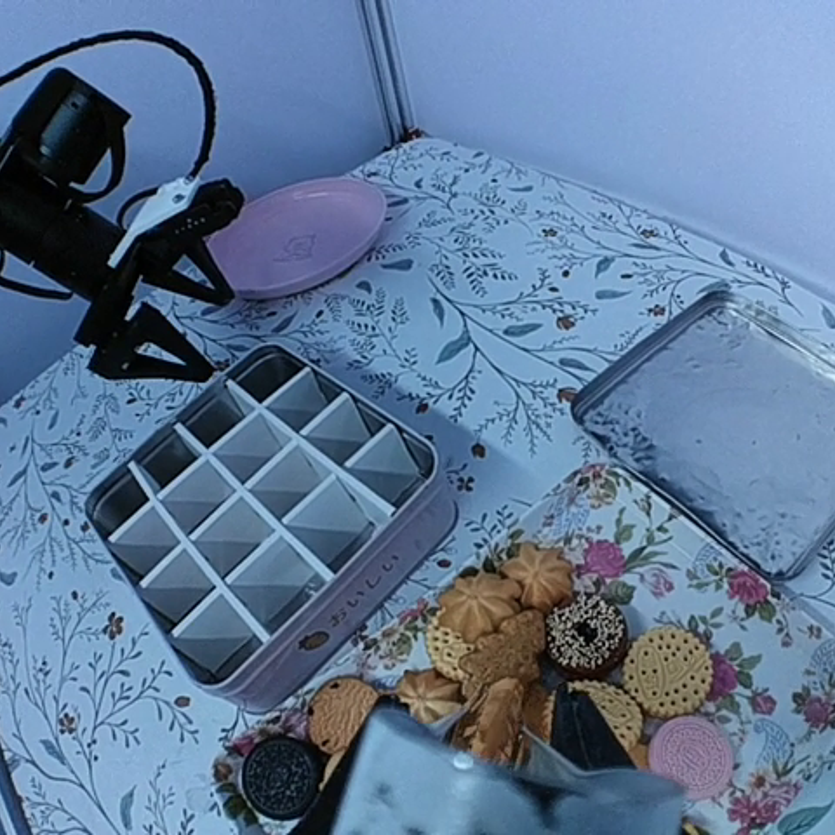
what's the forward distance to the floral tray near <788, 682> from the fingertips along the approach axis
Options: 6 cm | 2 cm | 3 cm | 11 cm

11 cm

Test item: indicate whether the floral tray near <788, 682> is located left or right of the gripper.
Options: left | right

right

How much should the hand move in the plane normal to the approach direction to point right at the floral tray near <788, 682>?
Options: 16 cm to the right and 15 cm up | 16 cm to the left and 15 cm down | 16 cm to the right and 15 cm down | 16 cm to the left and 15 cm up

16 cm to the right and 15 cm down

